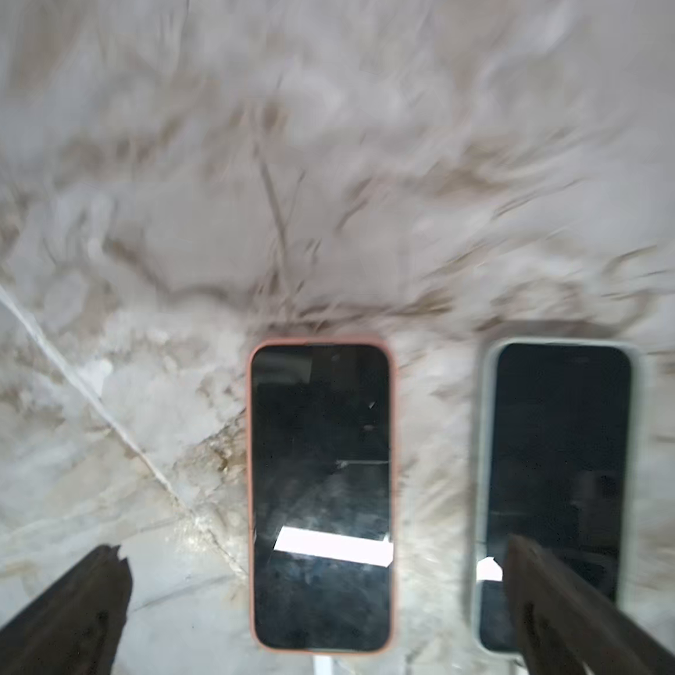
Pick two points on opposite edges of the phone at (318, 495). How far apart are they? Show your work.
Real size ≈ 7.1 cm
Edges: (249, 495), (392, 495)
Size in the image = 392 − 249 = 143 px
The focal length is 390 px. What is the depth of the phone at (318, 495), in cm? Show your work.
Distance from the camera = focal length × real size / size in the image = 390 × 7.1 / 143 = 19.4 cm
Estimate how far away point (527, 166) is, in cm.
19.9
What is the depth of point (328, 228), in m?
0.202
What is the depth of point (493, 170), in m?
0.199
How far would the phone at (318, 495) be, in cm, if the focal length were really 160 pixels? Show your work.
Distance from the camera = focal length × real size / size in the image = 160 × 7.1 / 143 = 7.9 cm
